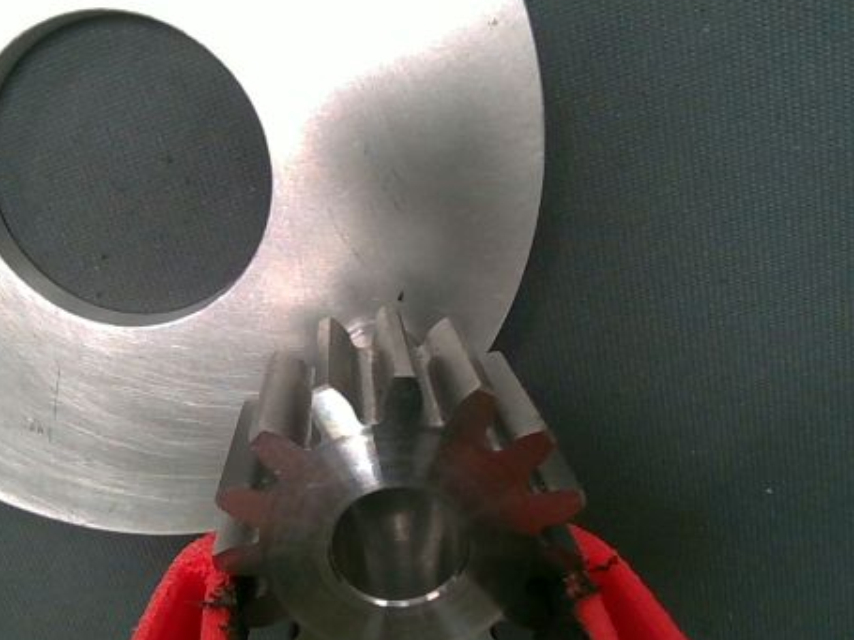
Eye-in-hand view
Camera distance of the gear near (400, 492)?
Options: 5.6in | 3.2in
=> 3.2in
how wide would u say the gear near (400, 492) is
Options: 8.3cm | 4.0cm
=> 4.0cm
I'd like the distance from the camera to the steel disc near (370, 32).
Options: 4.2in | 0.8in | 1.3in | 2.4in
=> 4.2in
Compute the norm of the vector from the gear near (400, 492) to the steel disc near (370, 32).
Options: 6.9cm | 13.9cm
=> 6.9cm
